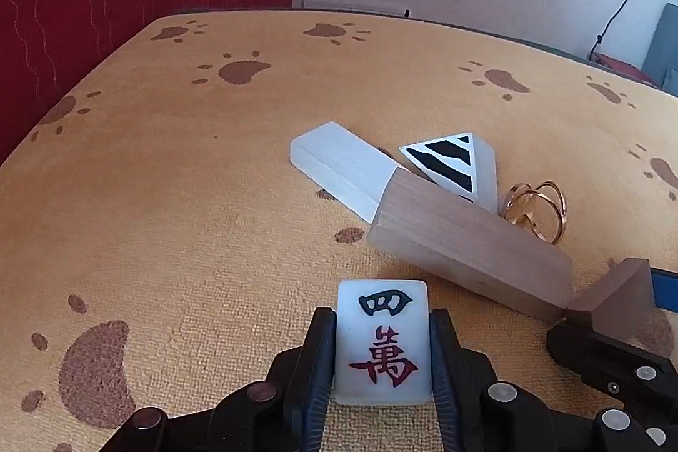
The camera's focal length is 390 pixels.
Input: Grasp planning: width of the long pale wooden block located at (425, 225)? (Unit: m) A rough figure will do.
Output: 0.03 meters wide.
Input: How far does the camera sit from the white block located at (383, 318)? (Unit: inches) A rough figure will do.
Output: The depth is 5 inches.
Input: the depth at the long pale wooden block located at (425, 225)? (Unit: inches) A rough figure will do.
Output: It's about 5 inches away.
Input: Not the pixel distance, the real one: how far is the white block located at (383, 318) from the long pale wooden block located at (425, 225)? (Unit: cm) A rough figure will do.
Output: 4 centimeters or so.
